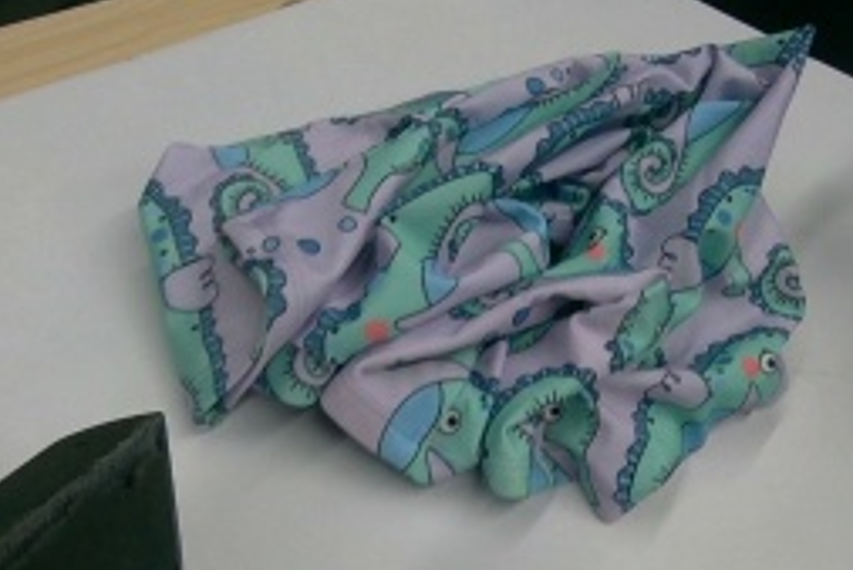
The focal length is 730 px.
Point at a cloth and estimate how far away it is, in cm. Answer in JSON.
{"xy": [497, 308], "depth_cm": 25.0}
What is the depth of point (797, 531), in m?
0.28
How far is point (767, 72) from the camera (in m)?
0.31
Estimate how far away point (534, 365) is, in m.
0.26
